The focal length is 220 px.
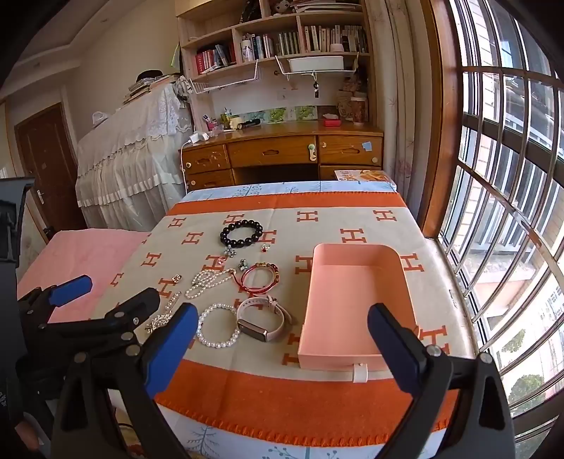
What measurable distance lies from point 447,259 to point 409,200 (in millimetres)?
397

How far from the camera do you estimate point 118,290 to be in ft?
1.166

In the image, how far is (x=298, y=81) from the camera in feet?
3.951

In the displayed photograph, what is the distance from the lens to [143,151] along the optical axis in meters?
1.124

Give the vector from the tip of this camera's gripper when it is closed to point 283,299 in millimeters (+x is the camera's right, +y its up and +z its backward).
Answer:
(0, -46, -179)

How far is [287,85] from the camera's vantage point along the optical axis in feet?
4.054

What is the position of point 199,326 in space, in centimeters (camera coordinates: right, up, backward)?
(-12.0, -11.9, -27.9)

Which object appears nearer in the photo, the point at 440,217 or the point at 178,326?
the point at 178,326

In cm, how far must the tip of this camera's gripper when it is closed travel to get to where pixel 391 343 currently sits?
6.9

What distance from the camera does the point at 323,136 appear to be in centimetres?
96.4

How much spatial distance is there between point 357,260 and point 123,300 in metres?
0.445

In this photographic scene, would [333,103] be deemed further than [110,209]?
No

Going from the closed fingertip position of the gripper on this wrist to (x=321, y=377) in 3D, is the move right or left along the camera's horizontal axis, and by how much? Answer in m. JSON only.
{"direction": "right", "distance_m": 0.044}

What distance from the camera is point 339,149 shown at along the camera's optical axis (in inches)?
38.78

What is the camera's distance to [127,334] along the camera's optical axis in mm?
79

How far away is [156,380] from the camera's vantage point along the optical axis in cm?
6.1

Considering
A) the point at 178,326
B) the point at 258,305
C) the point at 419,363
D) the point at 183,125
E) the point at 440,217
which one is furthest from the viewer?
the point at 183,125

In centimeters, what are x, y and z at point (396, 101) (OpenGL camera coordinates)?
(52.9, 66.3, -74.1)

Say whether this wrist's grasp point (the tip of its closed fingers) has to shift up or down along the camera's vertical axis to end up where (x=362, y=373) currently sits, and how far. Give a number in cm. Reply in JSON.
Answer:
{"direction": "down", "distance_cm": 9.5}

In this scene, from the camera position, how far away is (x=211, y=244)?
439 millimetres

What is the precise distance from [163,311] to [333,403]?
0.290m

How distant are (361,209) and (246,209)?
0.279m

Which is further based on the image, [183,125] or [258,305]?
[183,125]

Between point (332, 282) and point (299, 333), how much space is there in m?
0.095

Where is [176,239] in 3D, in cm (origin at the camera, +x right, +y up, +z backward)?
(-25.5, 1.0, -47.4)

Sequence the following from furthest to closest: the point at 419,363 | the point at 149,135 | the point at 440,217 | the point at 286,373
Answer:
1. the point at 149,135
2. the point at 440,217
3. the point at 286,373
4. the point at 419,363

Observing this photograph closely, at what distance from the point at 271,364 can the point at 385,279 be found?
205mm
